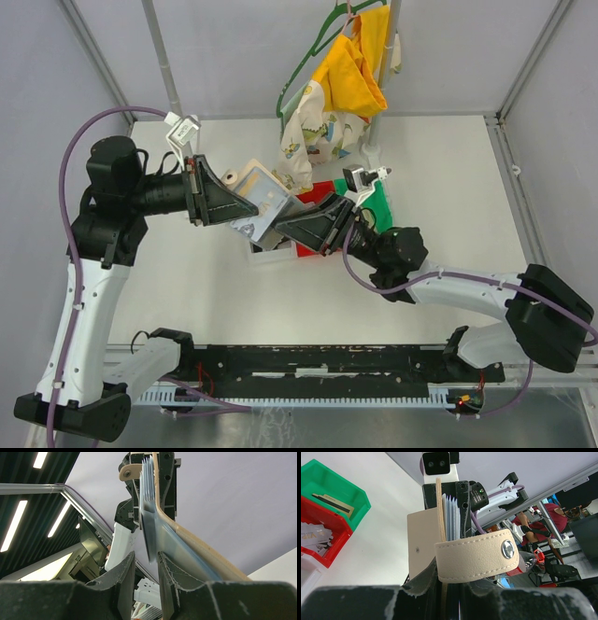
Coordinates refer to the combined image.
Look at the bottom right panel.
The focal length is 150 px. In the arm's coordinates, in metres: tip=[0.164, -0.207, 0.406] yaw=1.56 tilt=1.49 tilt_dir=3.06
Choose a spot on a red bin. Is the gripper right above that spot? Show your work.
Red bin: pixel (325, 557)
Spot straight below the gripper: (351, 606)
Offset right in the image ≈ -0.097 m
Offset up in the image ≈ 0.095 m
Image right, in the arm's axes = (cos(yaw), sin(yaw)) = (cos(1.56), sin(1.56)) = (0.011, 1.000)
Image up, in the arm's axes = (-sin(yaw), cos(yaw)) = (-1.000, 0.011)
Move = offset right × image right + offset up × image up = -0.097 × (0.011, 1.000) + 0.095 × (-1.000, 0.011) = (-0.096, -0.096) m
New position = tip + move = (0.164, -0.207) + (-0.096, -0.096) = (0.068, -0.303) m
Distance to move = √((-0.096)² + (-0.096)²) = 0.136 m
Lined up (within 0.02 m)? 0.136 ≥ 0.02, so no
